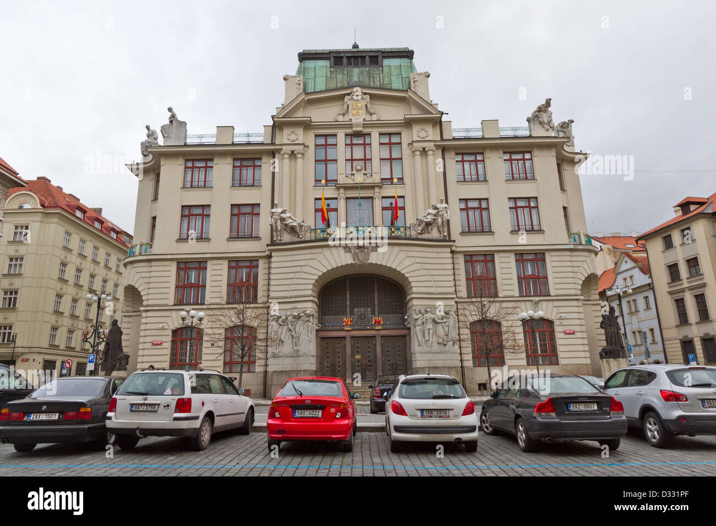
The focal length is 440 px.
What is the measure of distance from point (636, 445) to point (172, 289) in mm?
25817

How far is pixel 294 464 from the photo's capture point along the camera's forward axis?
771cm

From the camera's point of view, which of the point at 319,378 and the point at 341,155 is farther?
the point at 341,155

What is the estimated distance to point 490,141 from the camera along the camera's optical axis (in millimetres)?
30172

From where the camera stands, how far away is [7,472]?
7.12 meters

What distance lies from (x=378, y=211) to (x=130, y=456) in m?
22.2

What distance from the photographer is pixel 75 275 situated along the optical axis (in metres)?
46.3

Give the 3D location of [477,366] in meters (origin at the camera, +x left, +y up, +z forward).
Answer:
(-7.23, -6.23, 26.45)

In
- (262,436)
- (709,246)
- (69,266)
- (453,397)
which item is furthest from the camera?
(69,266)

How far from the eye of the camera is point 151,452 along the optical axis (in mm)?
9109

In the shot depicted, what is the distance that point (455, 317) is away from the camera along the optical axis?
971 inches

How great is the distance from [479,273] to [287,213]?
504 inches

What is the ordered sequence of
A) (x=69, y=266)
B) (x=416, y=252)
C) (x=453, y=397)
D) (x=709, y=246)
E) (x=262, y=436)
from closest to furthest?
(x=453, y=397) → (x=262, y=436) → (x=416, y=252) → (x=709, y=246) → (x=69, y=266)

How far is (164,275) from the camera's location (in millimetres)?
28109

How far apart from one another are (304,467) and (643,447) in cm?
725

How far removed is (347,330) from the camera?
27094 millimetres

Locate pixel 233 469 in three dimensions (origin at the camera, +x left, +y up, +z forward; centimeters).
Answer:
(205, -340, 724)

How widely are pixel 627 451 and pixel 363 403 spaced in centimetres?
1501

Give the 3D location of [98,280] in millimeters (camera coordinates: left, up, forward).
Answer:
(29966, -2006, 50719)

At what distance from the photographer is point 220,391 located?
412 inches

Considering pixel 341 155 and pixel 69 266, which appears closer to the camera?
pixel 341 155

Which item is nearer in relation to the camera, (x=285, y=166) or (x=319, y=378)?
(x=319, y=378)
